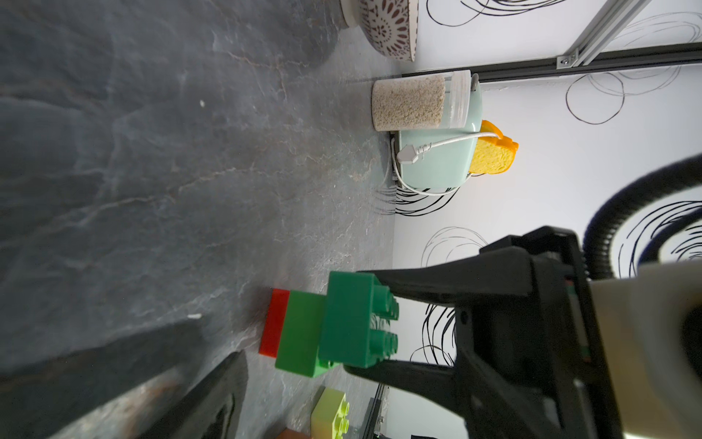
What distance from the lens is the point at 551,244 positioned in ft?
0.395

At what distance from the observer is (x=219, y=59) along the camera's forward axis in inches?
3.71

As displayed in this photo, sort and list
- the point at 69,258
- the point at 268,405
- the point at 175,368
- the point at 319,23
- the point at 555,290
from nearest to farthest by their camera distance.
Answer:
the point at 69,258, the point at 175,368, the point at 555,290, the point at 268,405, the point at 319,23

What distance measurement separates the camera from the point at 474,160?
531 millimetres

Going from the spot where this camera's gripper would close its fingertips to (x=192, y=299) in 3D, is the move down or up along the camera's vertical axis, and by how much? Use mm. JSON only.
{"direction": "up", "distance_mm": 24}

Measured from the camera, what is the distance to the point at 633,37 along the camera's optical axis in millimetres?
521

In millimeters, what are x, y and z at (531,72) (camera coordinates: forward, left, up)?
(610, -455, 348)

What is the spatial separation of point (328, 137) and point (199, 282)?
5.63 inches

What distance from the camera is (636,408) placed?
89 mm

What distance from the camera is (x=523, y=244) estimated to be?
131 mm

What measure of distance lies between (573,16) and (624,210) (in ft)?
2.075

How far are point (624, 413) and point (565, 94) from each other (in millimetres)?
771

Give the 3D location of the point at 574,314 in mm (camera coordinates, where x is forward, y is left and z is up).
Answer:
(102, -94, -36)

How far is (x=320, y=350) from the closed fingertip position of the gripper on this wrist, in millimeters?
12

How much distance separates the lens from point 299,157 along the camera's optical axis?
157 millimetres

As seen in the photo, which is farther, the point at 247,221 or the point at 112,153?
the point at 247,221

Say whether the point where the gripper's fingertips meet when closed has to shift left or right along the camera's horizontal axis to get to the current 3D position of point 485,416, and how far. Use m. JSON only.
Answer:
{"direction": "right", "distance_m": 0.042}

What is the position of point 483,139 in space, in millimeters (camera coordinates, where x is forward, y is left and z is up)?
(476, -261, 149)

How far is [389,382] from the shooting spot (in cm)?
10.4

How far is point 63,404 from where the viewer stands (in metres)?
0.057

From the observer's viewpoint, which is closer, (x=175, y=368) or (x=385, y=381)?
(x=175, y=368)

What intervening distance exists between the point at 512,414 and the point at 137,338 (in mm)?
105

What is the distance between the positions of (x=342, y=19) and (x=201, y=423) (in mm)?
265

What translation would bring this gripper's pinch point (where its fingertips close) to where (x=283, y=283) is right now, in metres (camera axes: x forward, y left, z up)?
(0.051, 0.039, 0.016)

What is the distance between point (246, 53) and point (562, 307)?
0.169m

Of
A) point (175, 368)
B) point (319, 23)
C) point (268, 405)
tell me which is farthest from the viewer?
point (319, 23)

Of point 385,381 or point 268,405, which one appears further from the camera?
point 268,405
